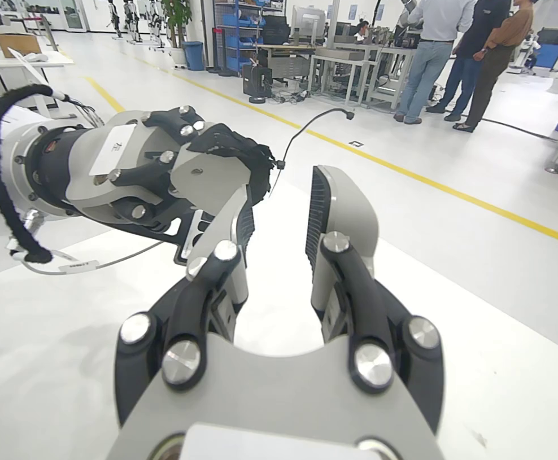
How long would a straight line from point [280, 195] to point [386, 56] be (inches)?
about 158.8 in
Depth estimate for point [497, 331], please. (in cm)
about 37.2 cm
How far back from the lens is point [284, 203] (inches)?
about 22.2 in
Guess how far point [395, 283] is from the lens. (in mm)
about 422 mm
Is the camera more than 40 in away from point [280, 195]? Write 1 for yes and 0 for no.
0
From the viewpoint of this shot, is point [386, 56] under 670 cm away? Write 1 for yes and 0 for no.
1
